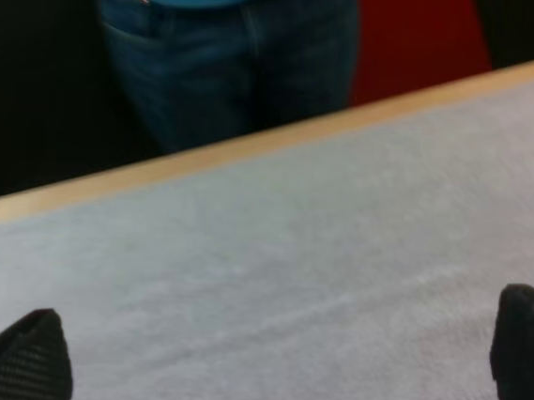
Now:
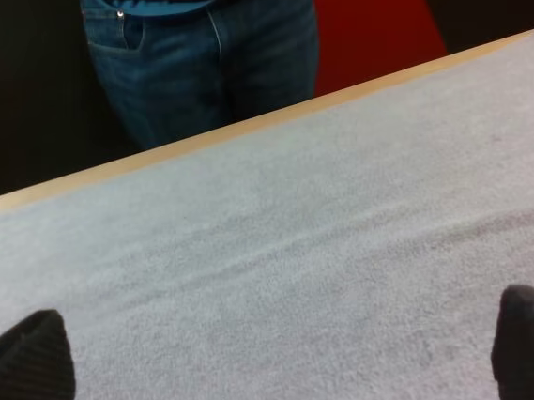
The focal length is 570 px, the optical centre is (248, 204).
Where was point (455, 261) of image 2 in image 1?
hidden
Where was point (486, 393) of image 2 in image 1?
out of view
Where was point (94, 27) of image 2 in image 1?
[111, 8]
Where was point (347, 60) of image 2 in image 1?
[380, 50]
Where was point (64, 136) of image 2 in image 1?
[68, 114]
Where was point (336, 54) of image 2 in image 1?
[369, 44]
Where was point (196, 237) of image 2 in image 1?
[227, 281]
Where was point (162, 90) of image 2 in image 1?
[188, 89]
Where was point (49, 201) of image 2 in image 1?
[58, 211]
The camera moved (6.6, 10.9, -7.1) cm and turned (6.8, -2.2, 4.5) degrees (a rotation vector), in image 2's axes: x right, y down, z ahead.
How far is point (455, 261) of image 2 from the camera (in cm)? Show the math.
Same point in image 1: hidden, so can't triangulate
Depth ~ 52.5 cm
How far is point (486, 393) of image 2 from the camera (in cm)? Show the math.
Same point in image 1: out of view, so can't triangulate
Depth ~ 41.6 cm
